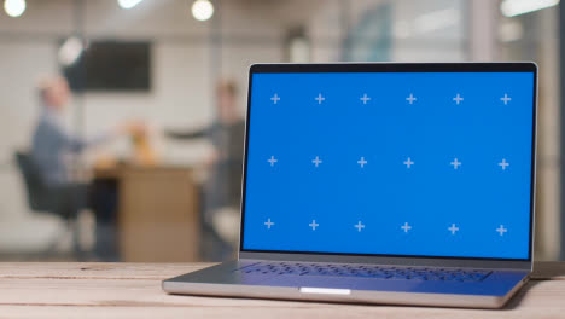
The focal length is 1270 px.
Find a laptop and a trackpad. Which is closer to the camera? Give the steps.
Laptop: at (384, 186), depth ≈ 156.5 cm
Trackpad: at (341, 283), depth ≈ 141.1 cm
Compare the depths: 141.1 < 156.5
Answer: trackpad
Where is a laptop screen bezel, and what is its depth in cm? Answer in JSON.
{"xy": [389, 69], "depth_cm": 159.5}
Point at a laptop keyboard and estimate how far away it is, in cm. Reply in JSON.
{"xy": [367, 272], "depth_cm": 147.9}
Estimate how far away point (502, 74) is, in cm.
155.9
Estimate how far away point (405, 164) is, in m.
1.564
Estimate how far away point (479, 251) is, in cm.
151.9
